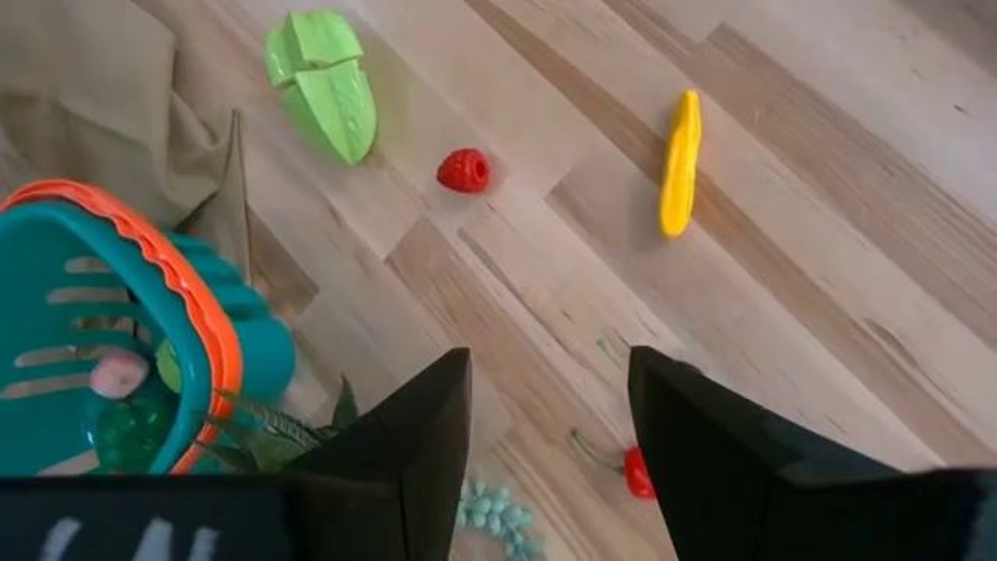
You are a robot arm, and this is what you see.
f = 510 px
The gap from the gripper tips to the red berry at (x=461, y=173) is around 162mm.
